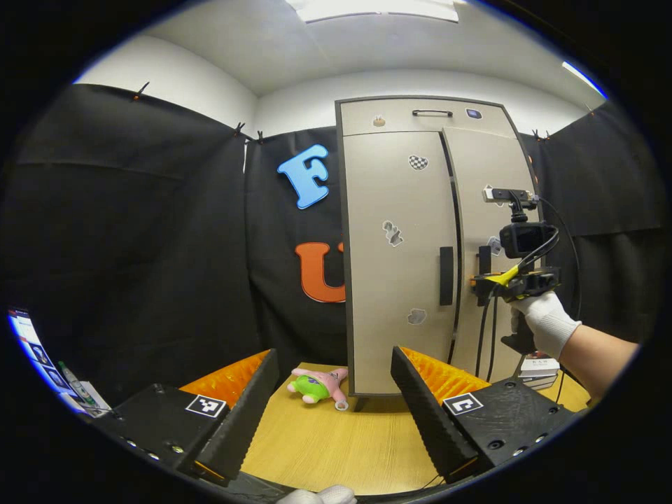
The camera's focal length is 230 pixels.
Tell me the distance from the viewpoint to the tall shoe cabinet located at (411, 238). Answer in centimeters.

48.8 centimeters.

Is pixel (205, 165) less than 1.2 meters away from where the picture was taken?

Yes.

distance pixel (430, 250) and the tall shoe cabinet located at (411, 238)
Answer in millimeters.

55 millimeters.

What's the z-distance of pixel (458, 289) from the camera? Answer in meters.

0.467 meters.

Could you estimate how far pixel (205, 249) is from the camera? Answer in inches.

31.7 inches.

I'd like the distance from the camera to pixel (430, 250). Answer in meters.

0.480 meters.

